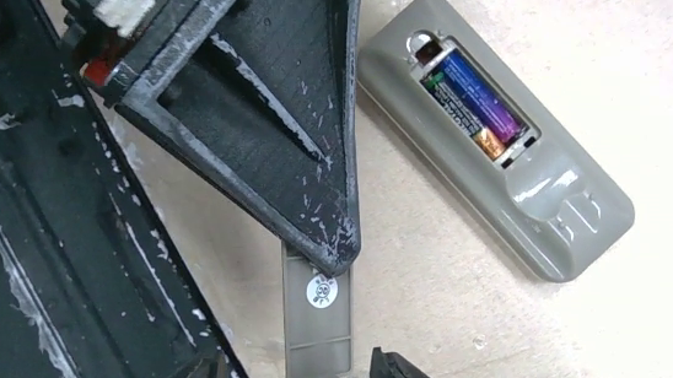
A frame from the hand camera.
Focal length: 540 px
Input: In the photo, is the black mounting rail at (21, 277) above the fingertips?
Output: Yes.
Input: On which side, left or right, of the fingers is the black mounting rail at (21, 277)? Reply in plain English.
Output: Compared with the jaws, the black mounting rail at (21, 277) is off to the left.
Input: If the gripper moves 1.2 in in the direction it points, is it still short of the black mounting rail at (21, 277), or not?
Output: yes
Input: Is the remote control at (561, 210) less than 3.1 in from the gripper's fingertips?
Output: no
